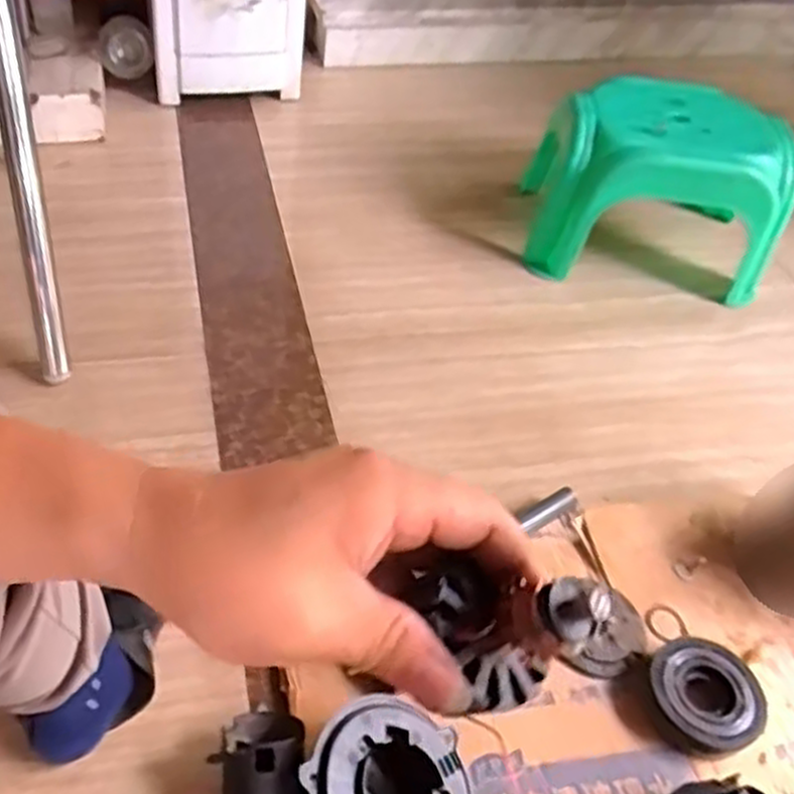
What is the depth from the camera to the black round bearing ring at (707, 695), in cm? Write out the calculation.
Opposite edges: (652, 693), (764, 694)
True span across the view ≈ 10.9 cm
Span in the image = sqrt((764 - 652)^2 + (694 - 693)^2) = 112 px
Focal length ≈ 800 px
Depth = focal length * true span / span in the image = 800 * 10.9 / 112 = 77.9 cm
